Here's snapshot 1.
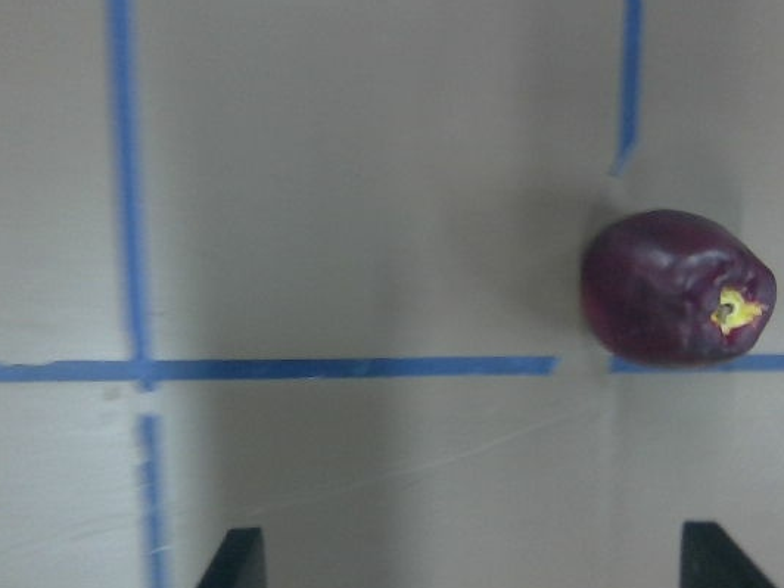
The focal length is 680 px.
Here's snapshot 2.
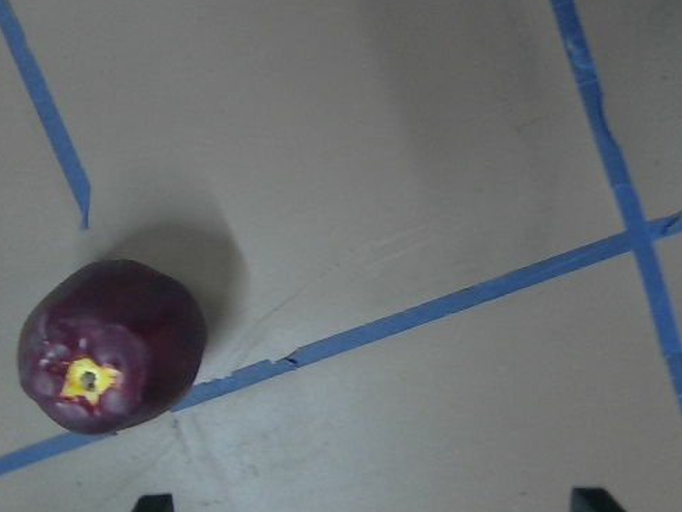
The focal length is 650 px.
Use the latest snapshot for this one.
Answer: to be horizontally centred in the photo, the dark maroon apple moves right.
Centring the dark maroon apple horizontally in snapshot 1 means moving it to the left.
